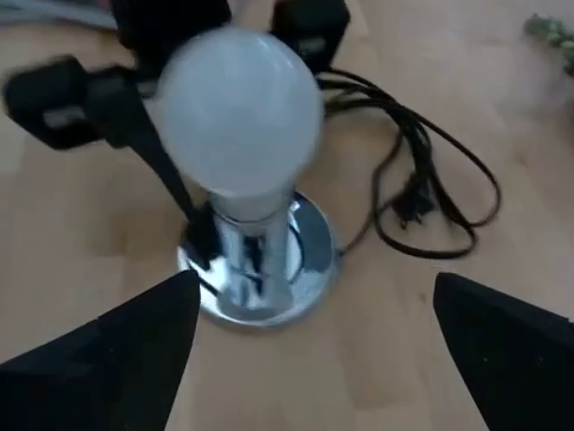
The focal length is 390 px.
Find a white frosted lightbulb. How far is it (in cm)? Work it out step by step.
Location: (240, 95)
Opposite edges: (170, 61), (305, 162)
Size in pixels = √((305 − 170)² + (162 − 61)²) = 169 px
Real size ≈ 5.9 cm
Depth = focal length × real size ÷ size in pixels = 390 × 5.9 ÷ 169 = 13.6 cm
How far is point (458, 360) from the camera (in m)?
0.094
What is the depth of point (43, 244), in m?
0.256
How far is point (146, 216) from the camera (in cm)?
26.9
